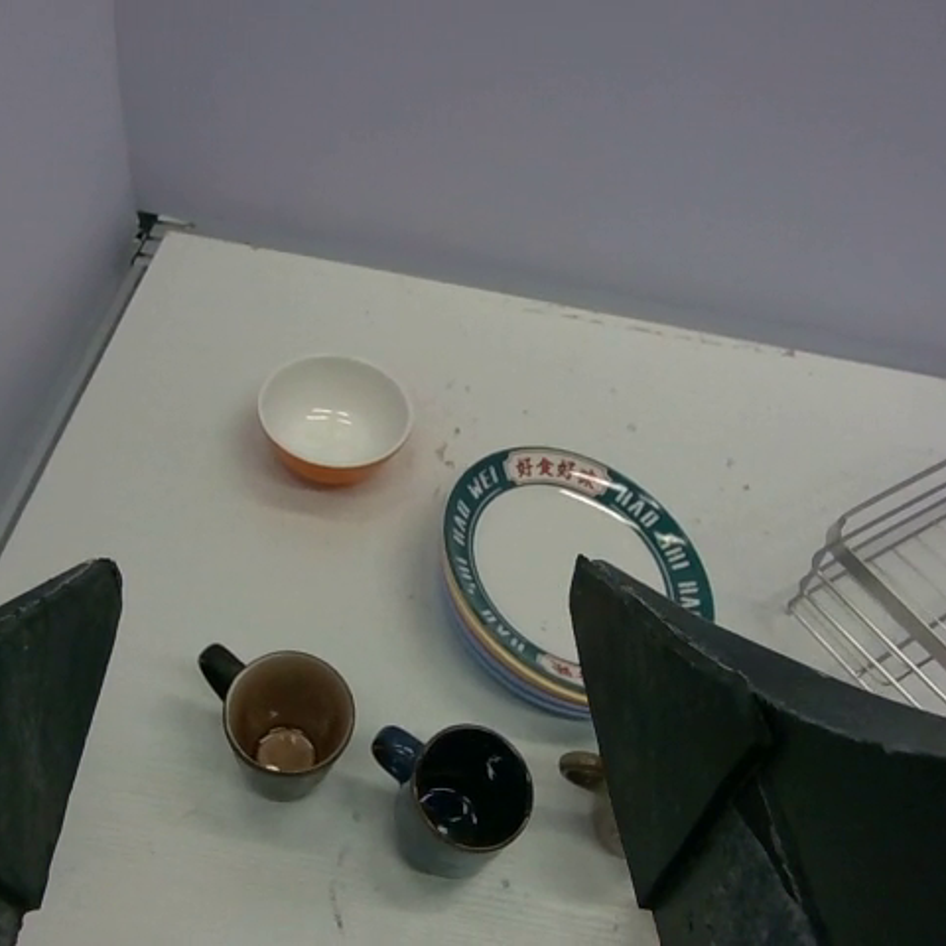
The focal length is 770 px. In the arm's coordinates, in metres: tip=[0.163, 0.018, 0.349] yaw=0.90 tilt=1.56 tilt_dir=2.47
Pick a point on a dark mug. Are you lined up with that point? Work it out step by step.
Dark mug: pixel (468, 793)
Where the gripper would land if lowered straight down: (278, 942)
Gap right in the image ≈ 0.097 m
Gap up in the image ≈ 0.067 m
Image right, in the arm's axes = (cos(yaw), sin(yaw)) = (cos(0.90), sin(0.90)) = (0.622, 0.783)
Image up, in the arm's axes = (-sin(yaw), cos(yaw)) = (-0.783, 0.622)
Move = gap right × image right + gap up × image up = 0.097 × (0.622, 0.783) + 0.067 × (-0.783, 0.622) = (0.008, 0.118) m
Target = tip + move = (0.163, 0.018) + (0.008, 0.118) = (0.171, 0.136) m
Length of the move = √(0.008² + 0.118²) = 0.118 m
Lined up (within 0.02 m)? 0.118 ≥ 0.02, so no
